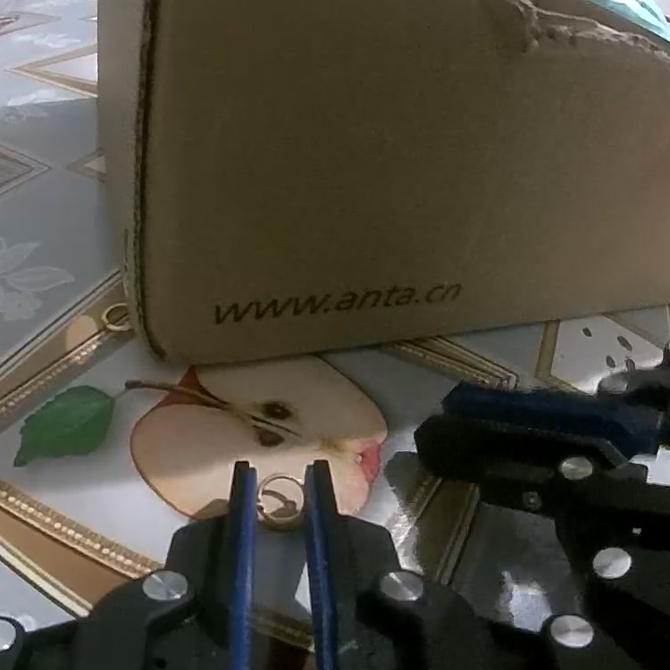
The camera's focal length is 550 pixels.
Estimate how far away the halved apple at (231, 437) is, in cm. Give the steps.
Real size ≈ 6.9 cm
Edge pixels: (130, 440), (387, 433)
Size in pixels = √((387 − 130)² + (440 − 433)²) = 257 px
Distance = focal length × real size / size in pixels = 550 × 6.9 / 257 = 14.8 cm
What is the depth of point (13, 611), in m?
0.10
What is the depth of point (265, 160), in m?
0.10
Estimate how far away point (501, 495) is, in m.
0.12
